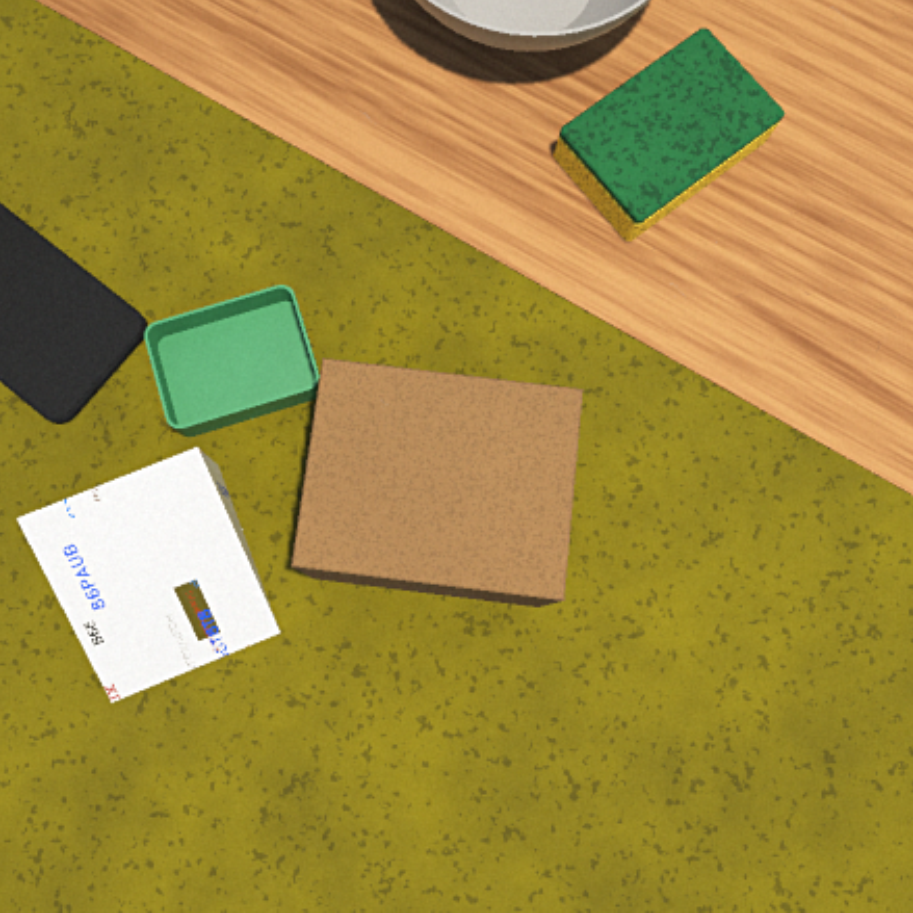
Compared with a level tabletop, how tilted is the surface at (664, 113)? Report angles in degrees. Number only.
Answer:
0
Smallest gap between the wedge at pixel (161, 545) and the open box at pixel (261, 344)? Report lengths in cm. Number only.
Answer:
2
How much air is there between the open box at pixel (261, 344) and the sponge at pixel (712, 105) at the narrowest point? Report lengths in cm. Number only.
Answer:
17
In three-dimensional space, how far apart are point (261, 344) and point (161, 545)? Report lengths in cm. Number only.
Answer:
12
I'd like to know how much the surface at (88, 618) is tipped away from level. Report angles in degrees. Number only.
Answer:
29
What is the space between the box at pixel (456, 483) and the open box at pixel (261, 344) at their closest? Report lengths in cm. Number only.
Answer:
1
